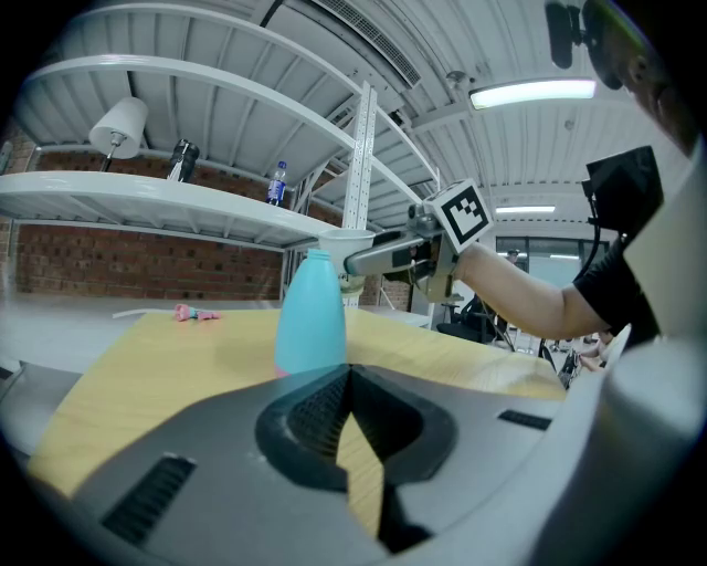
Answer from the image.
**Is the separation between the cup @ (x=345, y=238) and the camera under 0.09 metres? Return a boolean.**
false

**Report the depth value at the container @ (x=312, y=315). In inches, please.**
6.1 inches

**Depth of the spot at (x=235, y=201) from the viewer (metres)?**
0.345 metres

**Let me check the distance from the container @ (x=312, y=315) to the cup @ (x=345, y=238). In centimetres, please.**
9.6 centimetres

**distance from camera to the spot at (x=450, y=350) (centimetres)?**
28.5 centimetres

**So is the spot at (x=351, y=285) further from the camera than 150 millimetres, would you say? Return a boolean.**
true

